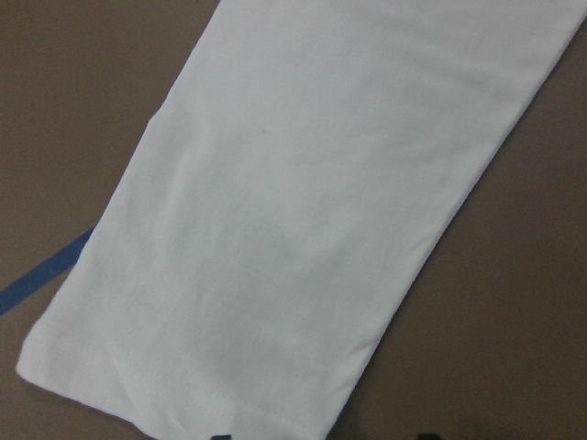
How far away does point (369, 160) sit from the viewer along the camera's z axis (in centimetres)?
19.8

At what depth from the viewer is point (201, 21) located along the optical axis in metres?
0.227

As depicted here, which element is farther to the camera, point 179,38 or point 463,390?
point 179,38

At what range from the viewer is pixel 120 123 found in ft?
0.692

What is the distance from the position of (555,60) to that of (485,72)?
3.6 centimetres

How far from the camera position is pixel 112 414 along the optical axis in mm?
171

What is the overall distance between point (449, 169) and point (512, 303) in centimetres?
6.4

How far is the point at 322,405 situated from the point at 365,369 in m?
0.022

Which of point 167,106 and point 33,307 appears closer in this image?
point 33,307

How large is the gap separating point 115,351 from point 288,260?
8.2cm

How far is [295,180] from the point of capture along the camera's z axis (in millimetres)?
197

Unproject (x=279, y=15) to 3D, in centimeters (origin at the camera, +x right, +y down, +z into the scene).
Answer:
(-0.8, -11.0, 22.6)

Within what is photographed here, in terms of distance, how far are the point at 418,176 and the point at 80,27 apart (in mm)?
195

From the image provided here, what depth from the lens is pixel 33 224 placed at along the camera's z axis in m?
0.197

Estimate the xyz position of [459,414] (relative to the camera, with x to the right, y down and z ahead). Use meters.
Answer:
(0.064, 0.074, 0.165)

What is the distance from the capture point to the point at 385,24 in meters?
0.220

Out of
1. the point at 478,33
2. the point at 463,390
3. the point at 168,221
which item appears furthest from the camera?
the point at 478,33

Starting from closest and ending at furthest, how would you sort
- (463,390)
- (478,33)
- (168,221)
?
(463,390) → (168,221) → (478,33)

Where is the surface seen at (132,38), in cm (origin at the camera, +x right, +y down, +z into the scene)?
(-8.6, -9.7, 22.6)

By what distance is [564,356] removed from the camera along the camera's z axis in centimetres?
16.9

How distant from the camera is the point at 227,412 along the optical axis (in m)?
0.169

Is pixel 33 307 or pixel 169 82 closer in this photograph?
pixel 33 307

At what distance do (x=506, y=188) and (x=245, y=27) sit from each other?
0.153 metres
